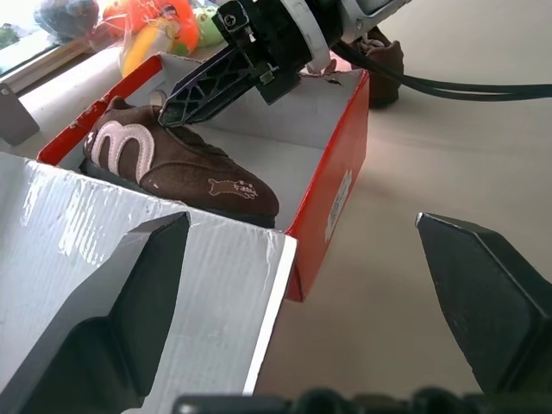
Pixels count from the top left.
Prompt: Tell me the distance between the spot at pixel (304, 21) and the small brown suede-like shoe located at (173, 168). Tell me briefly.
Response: roughly 4.4in

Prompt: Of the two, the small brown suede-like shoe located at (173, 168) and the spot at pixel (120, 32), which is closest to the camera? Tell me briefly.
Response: The small brown suede-like shoe located at (173, 168) is nearer the lens.

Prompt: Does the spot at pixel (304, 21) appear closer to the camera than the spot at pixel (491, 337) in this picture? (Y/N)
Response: N

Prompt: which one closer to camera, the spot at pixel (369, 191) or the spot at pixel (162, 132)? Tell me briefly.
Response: The spot at pixel (162, 132) is closer to the camera.

